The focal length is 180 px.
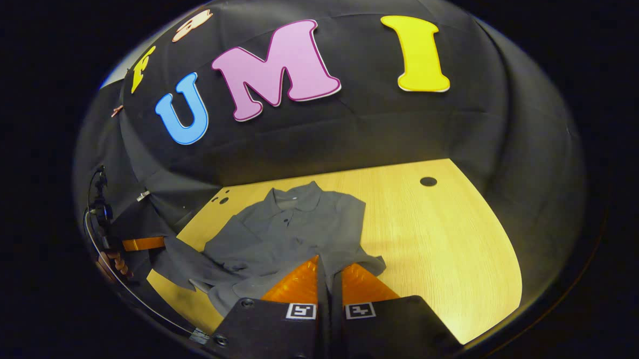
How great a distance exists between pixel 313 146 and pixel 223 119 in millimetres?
344

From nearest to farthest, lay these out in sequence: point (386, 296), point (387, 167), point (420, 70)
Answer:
point (386, 296), point (420, 70), point (387, 167)

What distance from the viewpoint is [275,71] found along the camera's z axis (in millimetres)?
378

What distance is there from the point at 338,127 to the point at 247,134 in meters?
0.311

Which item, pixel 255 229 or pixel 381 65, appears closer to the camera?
pixel 381 65

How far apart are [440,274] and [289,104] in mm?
580

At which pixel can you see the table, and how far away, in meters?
(437, 238), 0.265 meters

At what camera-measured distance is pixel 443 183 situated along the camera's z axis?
398mm

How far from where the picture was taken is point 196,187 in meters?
0.775

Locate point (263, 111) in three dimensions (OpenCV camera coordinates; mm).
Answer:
(-175, -240, 478)

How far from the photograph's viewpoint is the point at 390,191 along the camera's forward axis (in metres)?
0.453

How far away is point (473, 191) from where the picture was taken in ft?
1.054

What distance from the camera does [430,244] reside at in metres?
0.261

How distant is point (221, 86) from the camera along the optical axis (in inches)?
16.33

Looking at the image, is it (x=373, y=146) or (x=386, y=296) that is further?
(x=373, y=146)

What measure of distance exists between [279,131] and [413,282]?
1.862 feet

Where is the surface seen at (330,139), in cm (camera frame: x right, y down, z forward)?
(3.3, -14.5, 53.5)

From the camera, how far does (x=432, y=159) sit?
52.3 cm
